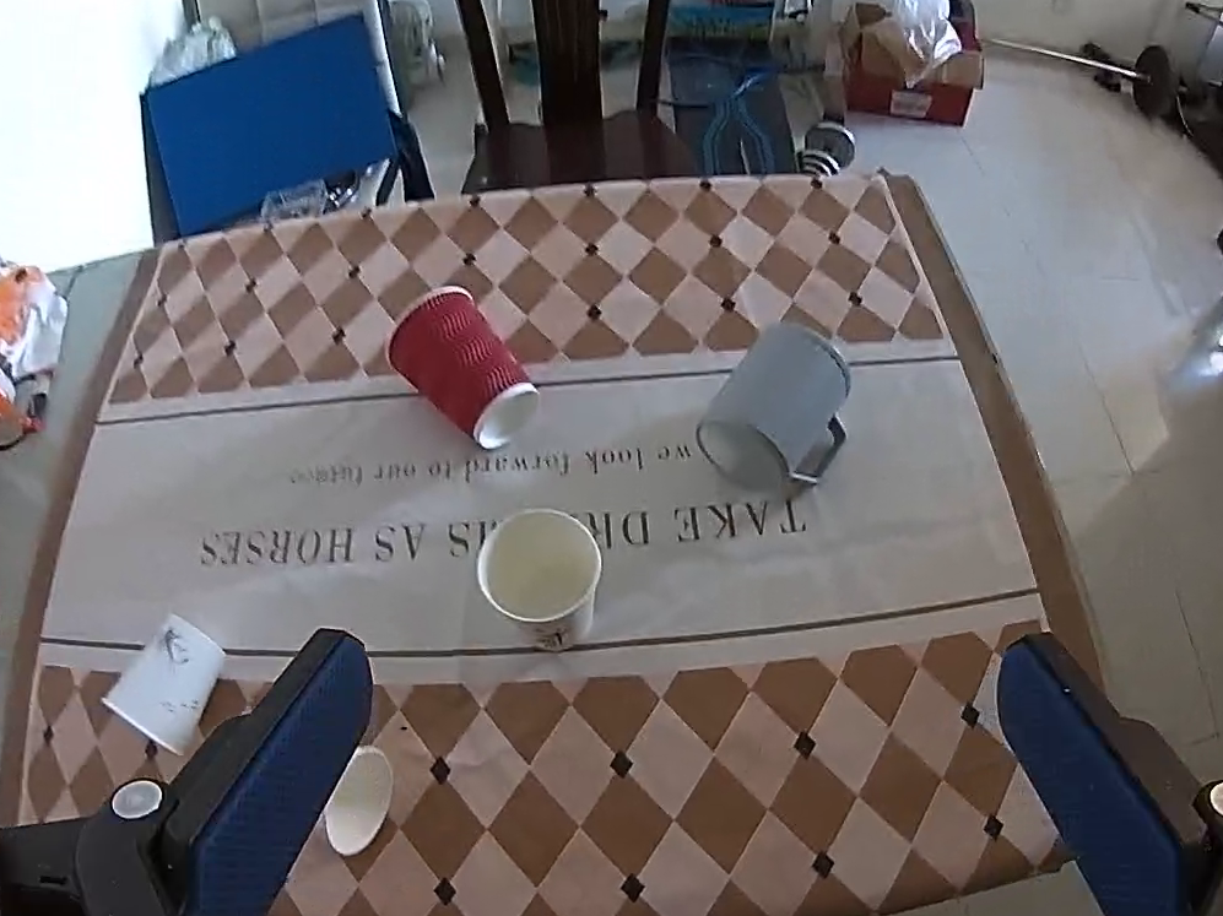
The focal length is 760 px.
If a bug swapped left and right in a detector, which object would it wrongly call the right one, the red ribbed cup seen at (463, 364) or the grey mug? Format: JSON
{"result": "the red ribbed cup"}
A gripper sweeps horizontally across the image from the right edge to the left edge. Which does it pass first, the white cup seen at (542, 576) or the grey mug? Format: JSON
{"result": "the grey mug"}
